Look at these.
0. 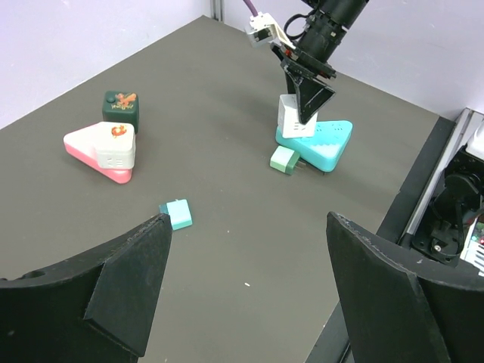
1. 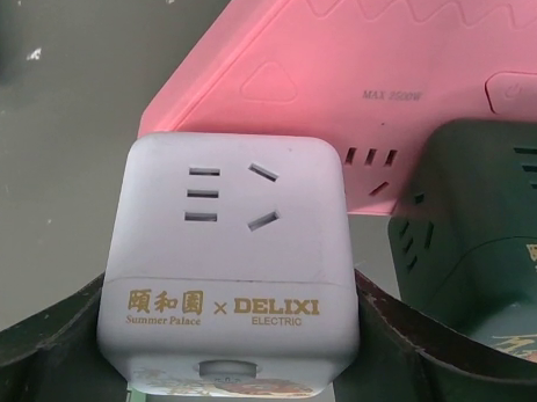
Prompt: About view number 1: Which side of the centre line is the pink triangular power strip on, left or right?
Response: right

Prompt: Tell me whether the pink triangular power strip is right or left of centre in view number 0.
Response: left

